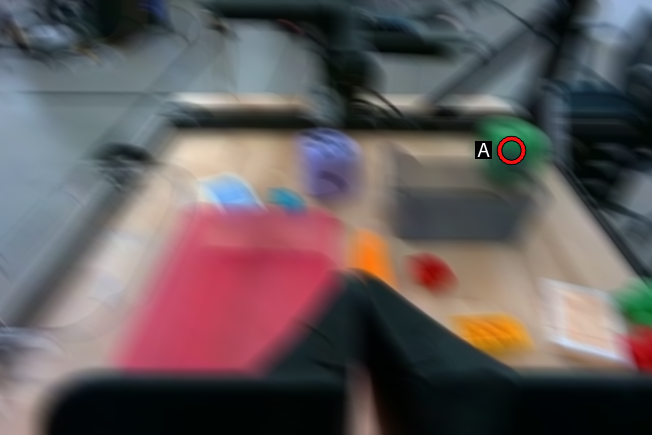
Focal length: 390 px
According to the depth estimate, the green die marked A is 59.7 centimeters from the camera.
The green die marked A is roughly 9.7 centimeters across.
